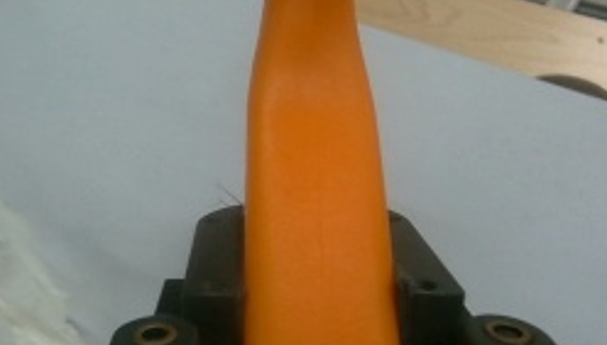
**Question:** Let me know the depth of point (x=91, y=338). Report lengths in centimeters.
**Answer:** roughly 16.8 centimeters

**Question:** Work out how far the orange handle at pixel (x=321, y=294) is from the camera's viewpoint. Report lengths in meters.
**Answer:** roughly 0.078 meters

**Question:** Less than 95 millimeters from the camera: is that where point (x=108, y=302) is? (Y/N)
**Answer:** N

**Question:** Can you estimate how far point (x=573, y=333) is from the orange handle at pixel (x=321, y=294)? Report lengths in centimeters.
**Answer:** roughly 13.6 centimeters

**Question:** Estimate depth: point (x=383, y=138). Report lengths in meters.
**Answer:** roughly 0.236 meters

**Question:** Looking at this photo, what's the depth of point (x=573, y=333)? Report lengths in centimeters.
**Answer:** roughly 17.8 centimeters

